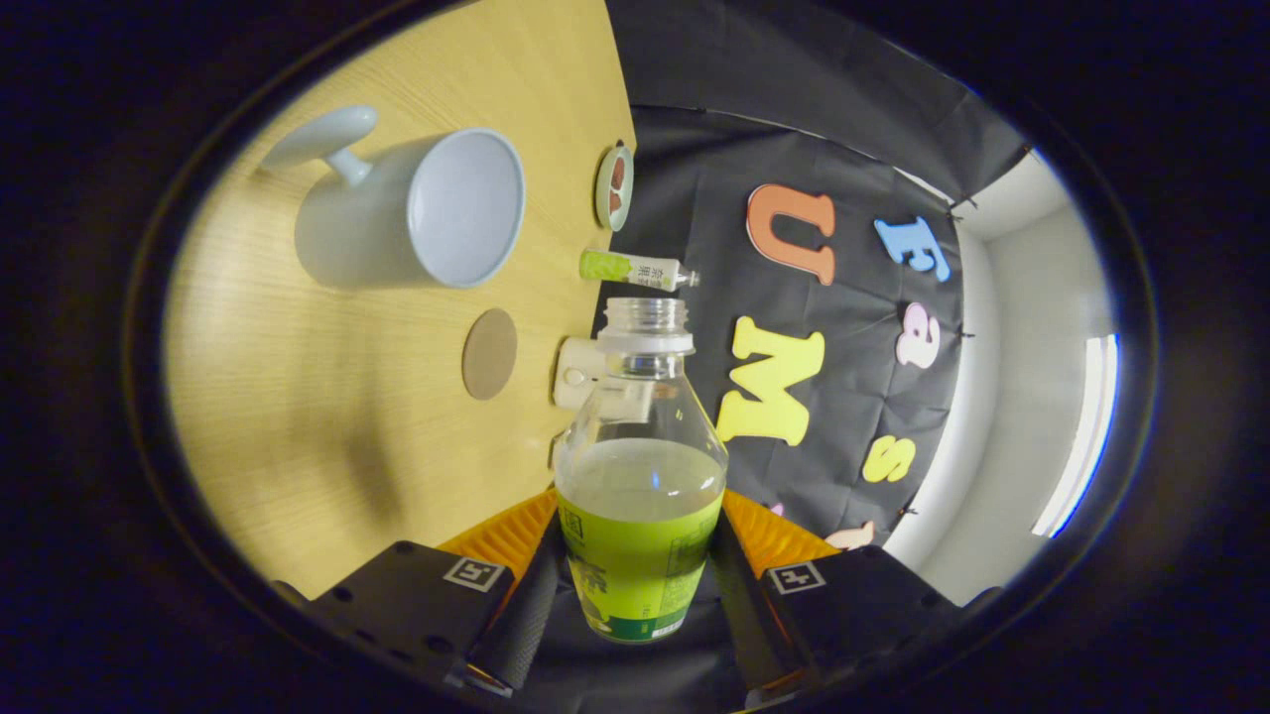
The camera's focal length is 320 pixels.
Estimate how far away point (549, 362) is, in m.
0.501
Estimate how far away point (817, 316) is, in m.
0.768
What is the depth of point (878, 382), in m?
0.801
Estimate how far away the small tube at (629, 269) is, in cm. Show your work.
True size ≈ 20.6 cm
Endpoints: (579, 263), (697, 279)
Size in the image = sqrt((697 - 579)^2 + (279 - 263)^2) = 119 px
Distance from the camera = focal length * true size / size in the image = 320 * 20.6 / 119 = 55.4 cm
